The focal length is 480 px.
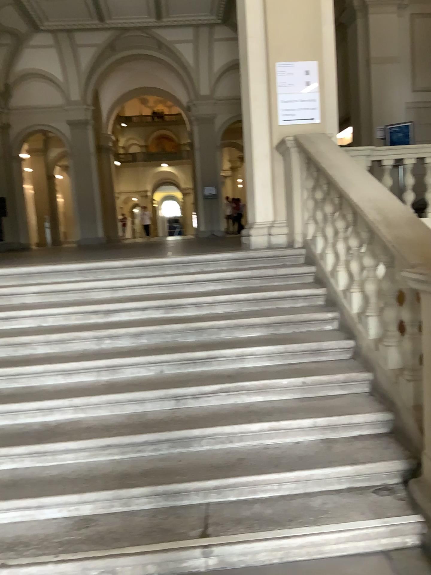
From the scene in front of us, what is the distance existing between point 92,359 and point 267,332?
1.27 m

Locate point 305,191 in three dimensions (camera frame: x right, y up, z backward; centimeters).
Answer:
(84, 84, -445)

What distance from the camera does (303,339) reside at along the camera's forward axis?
3510mm

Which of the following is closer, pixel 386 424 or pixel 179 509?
pixel 179 509

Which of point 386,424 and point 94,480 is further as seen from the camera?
point 386,424

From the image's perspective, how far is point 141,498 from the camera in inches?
95.7

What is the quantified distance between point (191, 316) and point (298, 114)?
8.39 feet

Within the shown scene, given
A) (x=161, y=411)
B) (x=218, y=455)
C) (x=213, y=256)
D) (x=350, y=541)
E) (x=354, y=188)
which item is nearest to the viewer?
(x=350, y=541)

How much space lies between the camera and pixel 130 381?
319 centimetres

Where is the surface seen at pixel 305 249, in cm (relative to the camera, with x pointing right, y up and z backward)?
(84, 29, -441)

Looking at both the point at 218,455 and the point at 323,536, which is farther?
the point at 218,455

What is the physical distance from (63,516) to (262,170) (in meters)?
3.69

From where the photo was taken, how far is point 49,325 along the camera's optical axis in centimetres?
364

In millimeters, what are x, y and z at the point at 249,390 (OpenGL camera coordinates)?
(221, -698, -3057)

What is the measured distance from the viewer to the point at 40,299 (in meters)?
4.01

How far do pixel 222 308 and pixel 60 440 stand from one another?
1568 mm

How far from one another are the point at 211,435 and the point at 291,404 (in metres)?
0.54

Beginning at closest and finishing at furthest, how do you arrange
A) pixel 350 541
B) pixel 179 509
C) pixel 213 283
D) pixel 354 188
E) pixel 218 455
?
pixel 350 541
pixel 179 509
pixel 218 455
pixel 354 188
pixel 213 283

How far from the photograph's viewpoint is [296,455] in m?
2.60

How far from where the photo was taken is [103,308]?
3.88 metres

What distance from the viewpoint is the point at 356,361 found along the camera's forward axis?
3287mm

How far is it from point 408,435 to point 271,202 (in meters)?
2.82

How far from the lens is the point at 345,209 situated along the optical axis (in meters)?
3.49
